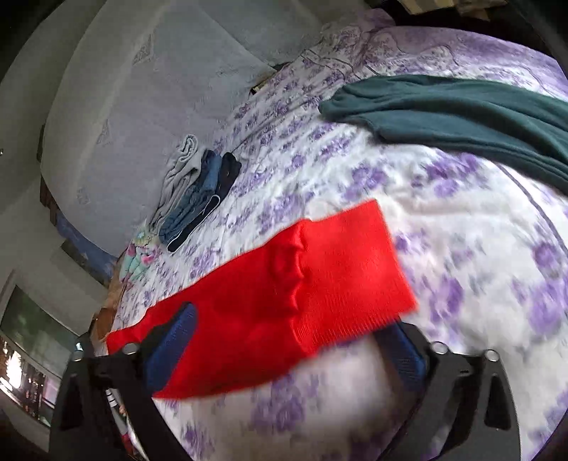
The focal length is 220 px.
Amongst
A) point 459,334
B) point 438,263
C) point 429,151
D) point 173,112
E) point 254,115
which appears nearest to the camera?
point 459,334

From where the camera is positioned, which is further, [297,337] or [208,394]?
[208,394]

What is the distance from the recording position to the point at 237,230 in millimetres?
293

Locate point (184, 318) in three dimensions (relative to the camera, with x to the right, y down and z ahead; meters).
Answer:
(-0.048, 0.036, 0.092)

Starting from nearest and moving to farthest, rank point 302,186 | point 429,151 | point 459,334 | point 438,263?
1. point 459,334
2. point 438,263
3. point 429,151
4. point 302,186

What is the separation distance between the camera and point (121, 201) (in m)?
0.922

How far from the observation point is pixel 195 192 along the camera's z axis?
46.8 centimetres

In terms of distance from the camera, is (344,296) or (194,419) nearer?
(344,296)

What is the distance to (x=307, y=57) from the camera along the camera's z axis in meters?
0.487

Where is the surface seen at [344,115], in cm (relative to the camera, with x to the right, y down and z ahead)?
(8.5, -18.0, 26.7)

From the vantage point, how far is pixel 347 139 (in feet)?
0.748

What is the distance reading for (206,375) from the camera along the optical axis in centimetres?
14.0

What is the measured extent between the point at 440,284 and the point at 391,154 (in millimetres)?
122

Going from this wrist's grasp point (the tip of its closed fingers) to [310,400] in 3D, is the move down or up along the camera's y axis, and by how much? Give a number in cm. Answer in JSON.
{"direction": "down", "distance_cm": 4.8}

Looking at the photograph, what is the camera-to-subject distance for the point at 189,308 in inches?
3.84

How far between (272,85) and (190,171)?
388 mm

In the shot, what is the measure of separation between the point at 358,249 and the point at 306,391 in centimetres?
8.5

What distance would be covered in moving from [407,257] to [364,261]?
0.024 metres

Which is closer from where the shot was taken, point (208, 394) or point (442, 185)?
point (442, 185)

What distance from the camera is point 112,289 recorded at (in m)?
0.825

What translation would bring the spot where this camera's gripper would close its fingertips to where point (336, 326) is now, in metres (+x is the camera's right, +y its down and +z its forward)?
(0.024, 0.005, -0.028)

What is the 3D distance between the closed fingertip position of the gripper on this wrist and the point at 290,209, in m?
0.117

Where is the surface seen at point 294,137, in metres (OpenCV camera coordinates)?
(0.018, -0.190, 0.368)

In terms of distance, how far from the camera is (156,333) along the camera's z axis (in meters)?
0.076

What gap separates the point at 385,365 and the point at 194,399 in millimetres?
174

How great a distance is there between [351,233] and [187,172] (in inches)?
16.63

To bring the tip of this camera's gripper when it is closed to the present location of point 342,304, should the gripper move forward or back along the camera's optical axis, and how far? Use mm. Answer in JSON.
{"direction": "back", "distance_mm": 25}
